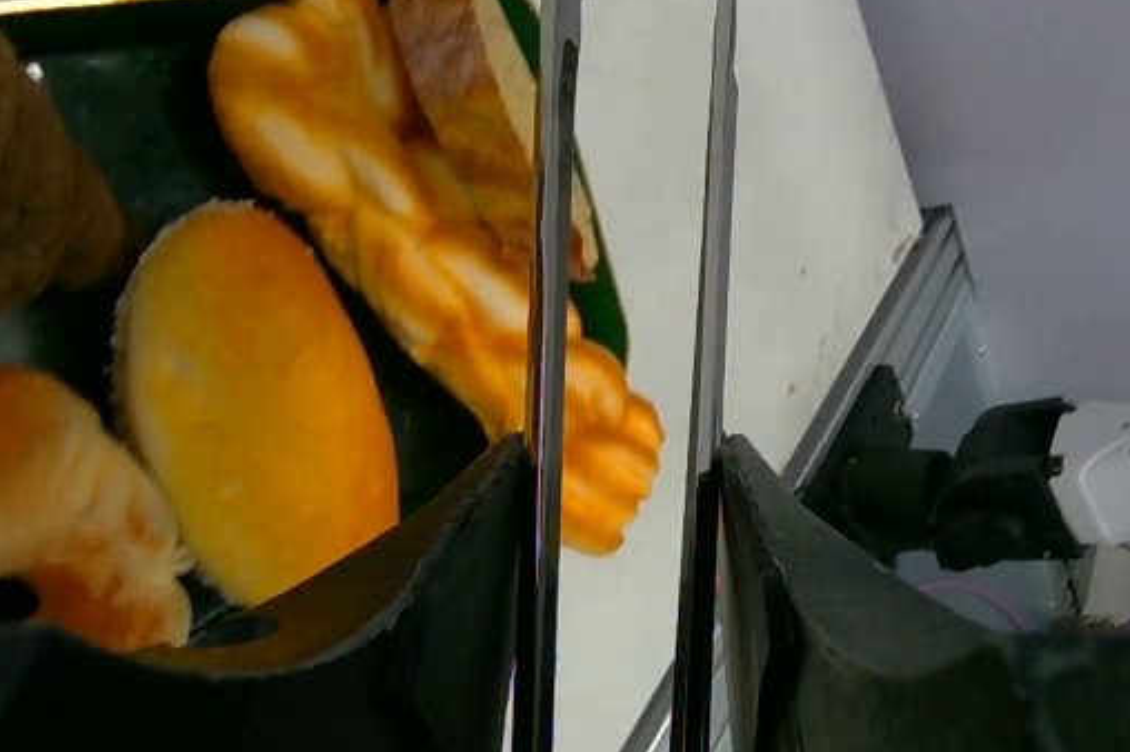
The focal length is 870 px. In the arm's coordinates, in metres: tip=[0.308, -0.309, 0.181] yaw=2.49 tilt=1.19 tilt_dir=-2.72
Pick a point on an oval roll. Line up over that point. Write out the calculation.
Oval roll: at (250, 399)
Going straight down, the gripper lands at: (292, 424)
Offset right in the picture ≈ -0.011 m
Offset up in the picture ≈ 0.007 m
Picture right, in the arm's axes = (cos(yaw), sin(yaw)) = (cos(2.49), sin(2.49)) = (-0.795, 0.606)
Picture up, in the arm's axes = (-sin(yaw), cos(yaw)) = (-0.606, -0.795)
Move = offset right × picture right + offset up × picture up = -0.011 × (-0.795, 0.606) + 0.007 × (-0.606, -0.795) = (0.005, -0.012) m
New position = tip + move = (0.308, -0.309) + (0.005, -0.012) = (0.313, -0.321) m
Distance to move = √(0.005² + (-0.012)²) = 0.013 m
Lined up before the move (within 0.02 m)? 0.013 < 0.02, so yes
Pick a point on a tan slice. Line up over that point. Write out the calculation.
Tan slice: at (466, 50)
Going straight down, the gripper lands at: (292, 424)
Offset right in the picture ≈ 0.038 m
Offset up in the picture ≈ 0.108 m
Picture right, in the arm's axes = (cos(yaw), sin(yaw)) = (cos(2.49), sin(2.49)) = (-0.795, 0.606)
Picture up, in the arm's axes = (-sin(yaw), cos(yaw)) = (-0.606, -0.795)
Move = offset right × picture right + offset up × picture up = 0.038 × (-0.795, 0.606) + 0.108 × (-0.606, -0.795) = (-0.096, -0.063) m
New position = tip + move = (0.308, -0.309) + (-0.096, -0.063) = (0.212, -0.372) m
Distance to move = √((-0.096)² + (-0.063)²) = 0.115 m
Lined up before the move (within 0.02 m)? 0.115 ≥ 0.02, so no
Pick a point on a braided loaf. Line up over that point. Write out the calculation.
Braided loaf: at (414, 252)
Going straight down, the gripper lands at: (292, 424)
Offset right in the picture ≈ 0.049 m
Offset up in the picture ≈ 0.054 m
Picture right, in the arm's axes = (cos(yaw), sin(yaw)) = (cos(2.49), sin(2.49)) = (-0.795, 0.606)
Picture up, in the arm's axes = (-sin(yaw), cos(yaw)) = (-0.606, -0.795)
Move = offset right × picture right + offset up × picture up = 0.049 × (-0.795, 0.606) + 0.054 × (-0.606, -0.795) = (-0.072, -0.013) m
New position = tip + move = (0.308, -0.309) + (-0.072, -0.013) = (0.236, -0.322) m
Distance to move = √((-0.072)² + (-0.013)²) = 0.073 m
Lined up before the move (within 0.02 m)? 0.073 ≥ 0.02, so no
